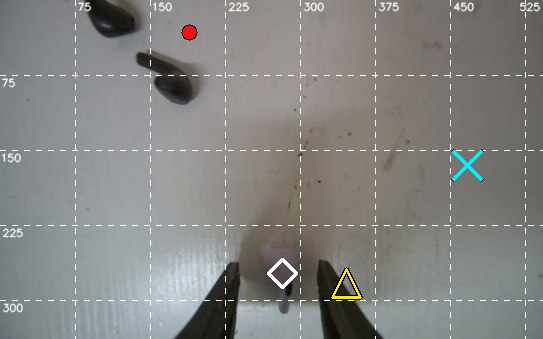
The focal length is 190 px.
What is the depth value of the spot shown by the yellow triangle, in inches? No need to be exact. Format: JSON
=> {"estimate_in": 4}
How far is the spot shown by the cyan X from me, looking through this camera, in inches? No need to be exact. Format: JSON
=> {"estimate_in": 4}
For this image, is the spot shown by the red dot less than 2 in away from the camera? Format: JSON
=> {"estimate": false}
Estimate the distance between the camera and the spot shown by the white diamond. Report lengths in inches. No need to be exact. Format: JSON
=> {"estimate_in": 4}
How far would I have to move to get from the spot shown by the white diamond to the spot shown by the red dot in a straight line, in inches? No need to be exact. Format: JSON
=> {"estimate_in": 5}
